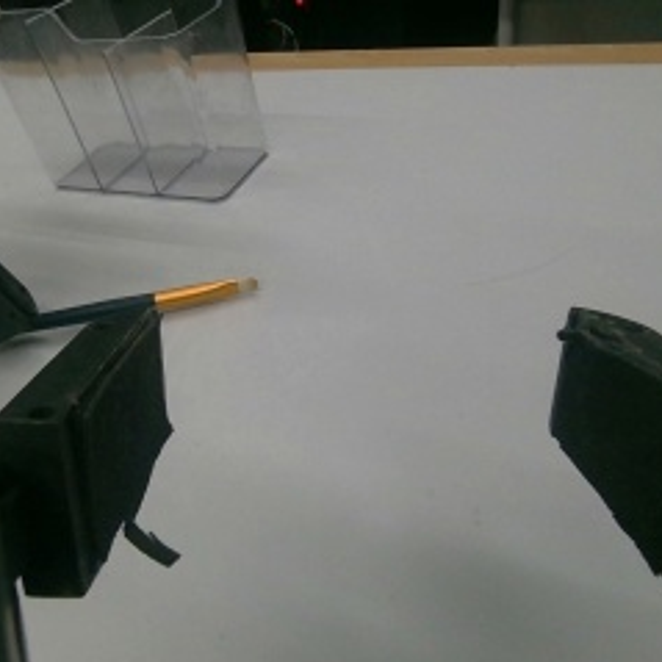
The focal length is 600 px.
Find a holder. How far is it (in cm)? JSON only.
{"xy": [142, 95], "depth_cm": 29.0}
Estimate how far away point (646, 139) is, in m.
0.297
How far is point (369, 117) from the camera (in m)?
0.368
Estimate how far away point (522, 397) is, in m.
0.195
